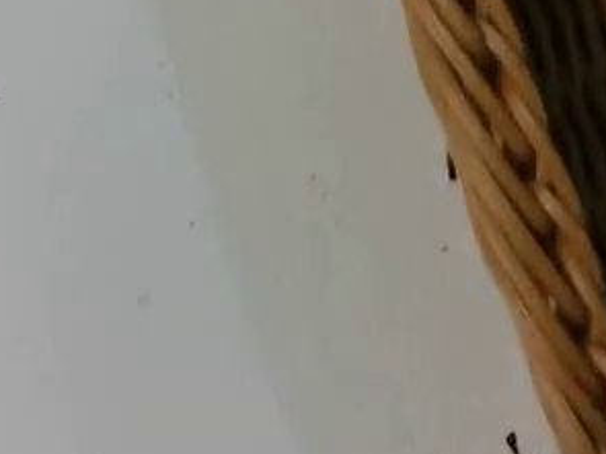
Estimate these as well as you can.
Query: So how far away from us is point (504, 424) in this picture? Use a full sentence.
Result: In camera coordinates, point (504, 424) has a depth of 24.6 cm.
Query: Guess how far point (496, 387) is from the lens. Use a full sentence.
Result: Point (496, 387) lies at roughly 24.7 cm from the camera.
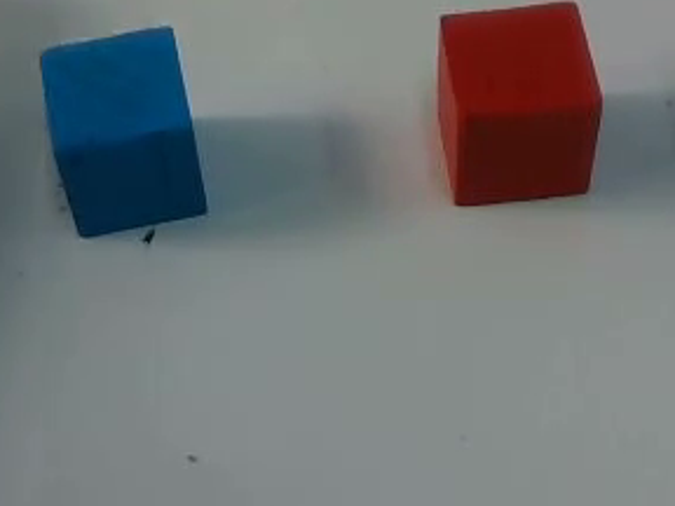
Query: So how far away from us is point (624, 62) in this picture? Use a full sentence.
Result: In camera coordinates, point (624, 62) has a depth of 55.5 cm.
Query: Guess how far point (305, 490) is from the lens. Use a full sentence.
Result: Point (305, 490) lies at roughly 45.2 cm from the camera.
